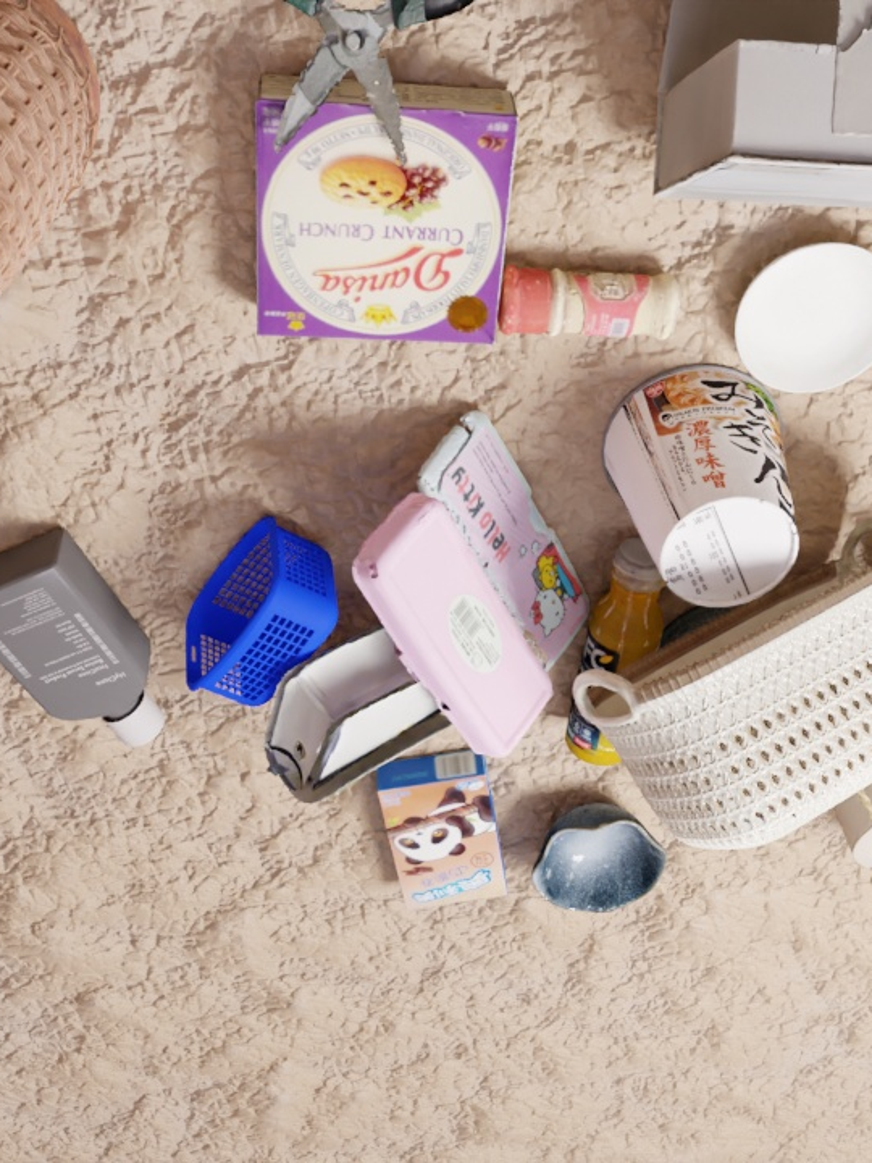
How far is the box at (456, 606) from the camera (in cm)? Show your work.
Opposite edges: (469, 413), (506, 756)
Actual span ≈ 22.9 cm
Span in pixels = sqrt((506 - 469)^2 + (756 - 413)^2) = 345 px
Focal length ≈ 1480 px
Depth = focal length * actual span / span in pixels = 1480 * 22.9 / 345 = 98.2 cm
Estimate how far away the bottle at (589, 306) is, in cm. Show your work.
Opposite edges: (500, 300), (680, 307)
Actual span ≈ 11.0 cm
Span in pixels = sqrt((680 - 500)^2 + (307 - 300)^2) = 180 px
Depth = focal length * actual span / span in pixels = 1480 * 11.0 / 180 = 90.4 cm
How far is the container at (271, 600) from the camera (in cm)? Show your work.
Opposite edges: (306, 537), (192, 690)
Actual span ≈ 12.9 cm
Span in pixels = sqrt((306 - 192)^2 + (690 - 537)^2) = 191 px
Depth = focal length * actual span / span in pixels = 1480 * 12.9 / 191 = 100.0 cm
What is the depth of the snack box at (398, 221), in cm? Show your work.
Opposite edges: (400, 84), (398, 340)
Actual span ≈ 14.8 cm
Span in pixels = sqrt((400 - 398)^2 + (340 - 84)^2) = 256 px
Depth = focal length * actual span / span in pixels = 1480 * 14.8 / 256 = 85.6 cm
